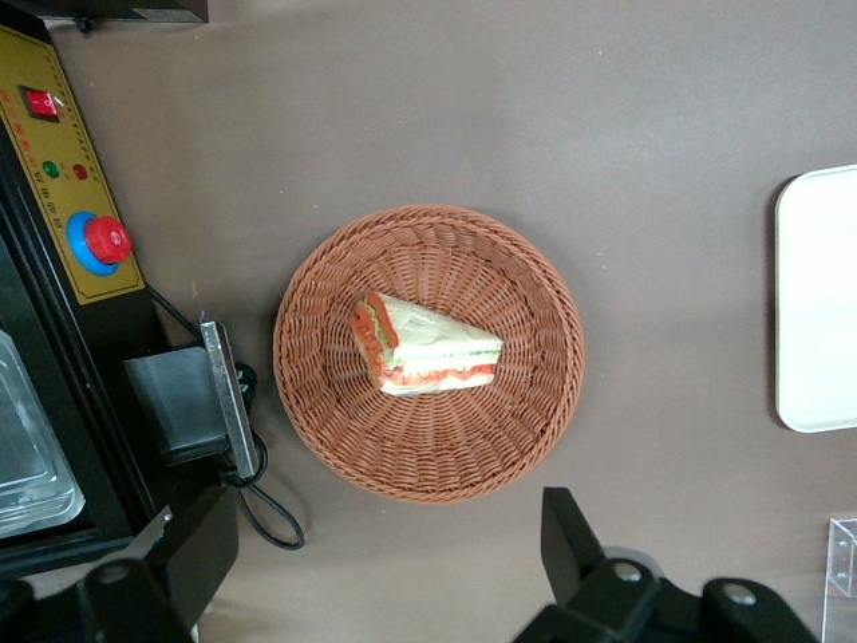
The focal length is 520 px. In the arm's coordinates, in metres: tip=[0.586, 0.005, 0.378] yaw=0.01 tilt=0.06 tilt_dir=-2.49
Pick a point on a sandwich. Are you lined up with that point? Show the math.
Sandwich: pixel (418, 351)
Going straight down, the gripper lands at: (433, 316)
Offset right in the image ≈ -0.010 m
Offset up in the image ≈ -0.018 m
Image right, in the arm's axes = (cos(yaw), sin(yaw)) = (cos(0.01), sin(0.01)) = (1.000, 0.010)
Image up, in the arm's axes = (-sin(yaw), cos(yaw)) = (-0.010, 1.000)
Move = offset right * image right + offset up * image up = -0.010 * (1.000, 0.010) + (-0.018) * (-0.010, 1.000) = (-0.010, -0.018) m
Target = tip + move = (0.586, 0.005) + (-0.010, -0.018) = (0.576, -0.013) m
Distance to move = sqrt((-0.010)^2 + (-0.018)^2) = 0.021 m
Lined up (within 0.02 m)? 0.021 >= 0.02, so no
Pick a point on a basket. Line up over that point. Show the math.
Basket: pixel (453, 445)
Going straight down, the gripper lands at: (433, 316)
Offset right in the image ≈ 0.018 m
Offset up in the image ≈ -0.147 m
Image right, in the arm's axes = (cos(yaw), sin(yaw)) = (cos(0.01), sin(0.01)) = (1.000, 0.010)
Image up, in the arm's axes = (-sin(yaw), cos(yaw)) = (-0.010, 1.000)
Move = offset right * image right + offset up * image up = 0.018 * (1.000, 0.010) + (-0.147) * (-0.010, 1.000) = (0.019, -0.147) m
Target = tip + move = (0.586, 0.005) + (0.019, -0.147) = (0.605, -0.142) m
Distance to move = sqrt(0.019^2 + (-0.147)^2) = 0.148 m
Lined up to begin with (within 0.02 m)? 0.148 >= 0.02, so no
